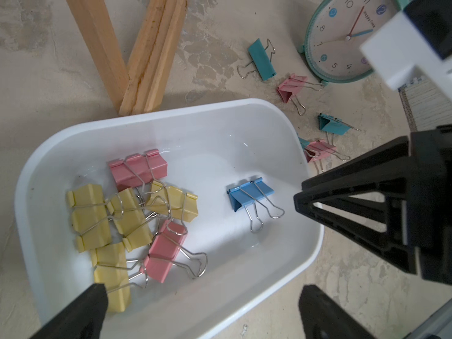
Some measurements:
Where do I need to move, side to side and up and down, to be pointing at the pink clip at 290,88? 131mm right; 60mm up
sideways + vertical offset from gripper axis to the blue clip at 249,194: 52mm right; 38mm down
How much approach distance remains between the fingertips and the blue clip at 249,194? 148mm
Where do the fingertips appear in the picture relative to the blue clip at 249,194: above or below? below
